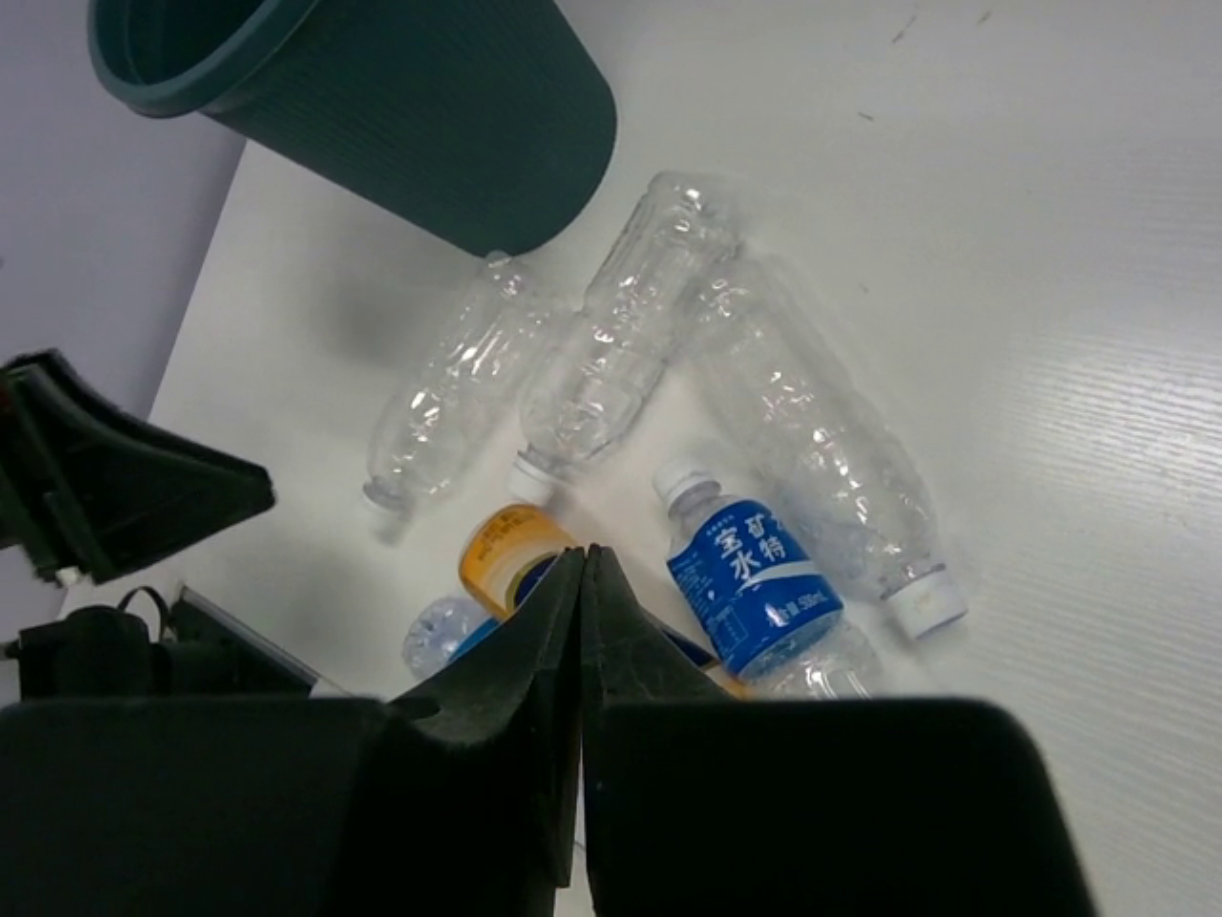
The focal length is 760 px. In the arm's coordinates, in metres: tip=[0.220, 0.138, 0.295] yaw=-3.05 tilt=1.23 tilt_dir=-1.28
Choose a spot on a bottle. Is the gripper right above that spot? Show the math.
Bottle: at (600, 373)
Going straight down, the gripper lands at: (864, 638)
Offset right in the image ≈ -0.148 m
Offset up in the image ≈ 0.172 m
Image right, in the arm's axes = (cos(yaw), sin(yaw)) = (cos(-3.05), sin(-3.05)) = (-0.996, -0.091)
Image up, in the arm's axes = (-sin(yaw), cos(yaw)) = (0.091, -0.996)
Move = offset right · image right + offset up · image up = -0.148 · (-0.996, -0.091) + 0.172 · (0.091, -0.996) = (0.163, -0.158) m
Goal = tip + move = (0.220, 0.138) + (0.163, -0.158) = (0.383, -0.020) m
Distance to move = √(0.163² + (-0.158)²) = 0.227 m
Lined up (within 0.02 m)? 0.227 ≥ 0.02, so no
